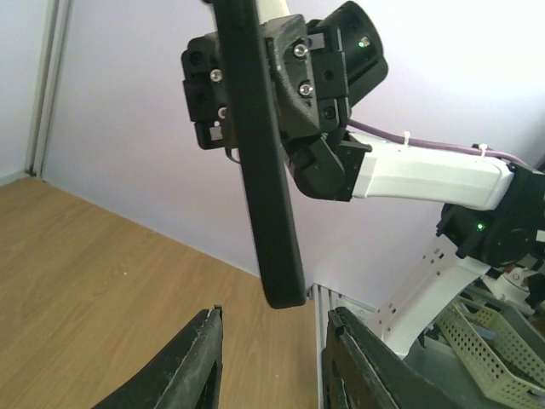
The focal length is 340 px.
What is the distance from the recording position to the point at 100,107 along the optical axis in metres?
0.712

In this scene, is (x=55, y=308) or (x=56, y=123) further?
(x=56, y=123)

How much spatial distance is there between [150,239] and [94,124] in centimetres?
28.1

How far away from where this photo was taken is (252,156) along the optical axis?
0.088 metres

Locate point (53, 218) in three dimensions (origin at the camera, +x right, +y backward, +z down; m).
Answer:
(-0.425, -0.646, 0.020)

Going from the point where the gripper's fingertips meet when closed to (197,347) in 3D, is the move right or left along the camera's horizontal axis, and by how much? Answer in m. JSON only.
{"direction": "left", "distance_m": 0.017}

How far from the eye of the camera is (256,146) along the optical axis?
0.087 m

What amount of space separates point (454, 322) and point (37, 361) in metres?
0.903

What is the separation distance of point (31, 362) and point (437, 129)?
0.770m

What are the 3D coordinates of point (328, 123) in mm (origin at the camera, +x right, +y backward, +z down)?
(36, -208, -52)

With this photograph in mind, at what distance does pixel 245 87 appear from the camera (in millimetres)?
86

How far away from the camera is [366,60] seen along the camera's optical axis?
27.2cm

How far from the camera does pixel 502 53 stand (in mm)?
609

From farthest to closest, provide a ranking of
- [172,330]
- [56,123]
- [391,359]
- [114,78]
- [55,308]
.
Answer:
[56,123], [114,78], [172,330], [55,308], [391,359]

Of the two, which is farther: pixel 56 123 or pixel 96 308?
pixel 56 123

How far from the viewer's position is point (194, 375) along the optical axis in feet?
0.234

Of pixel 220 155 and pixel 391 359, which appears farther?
pixel 220 155

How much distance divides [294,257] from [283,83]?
89 millimetres

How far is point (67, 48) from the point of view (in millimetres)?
671

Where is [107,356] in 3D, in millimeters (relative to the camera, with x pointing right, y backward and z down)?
(-228, -462, 207)

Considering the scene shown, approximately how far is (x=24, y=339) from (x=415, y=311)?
520 mm

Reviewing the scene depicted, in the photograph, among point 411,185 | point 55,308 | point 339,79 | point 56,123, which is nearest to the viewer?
point 339,79

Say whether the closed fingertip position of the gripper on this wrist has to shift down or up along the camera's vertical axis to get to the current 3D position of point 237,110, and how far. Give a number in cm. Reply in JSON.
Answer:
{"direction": "up", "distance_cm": 6.0}

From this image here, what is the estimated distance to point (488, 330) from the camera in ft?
3.107

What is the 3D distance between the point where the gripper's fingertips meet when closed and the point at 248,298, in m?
0.620

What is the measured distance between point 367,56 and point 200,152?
52.0 centimetres

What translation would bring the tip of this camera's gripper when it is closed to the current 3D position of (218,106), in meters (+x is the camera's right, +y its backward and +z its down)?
(-0.035, -0.122, -0.100)
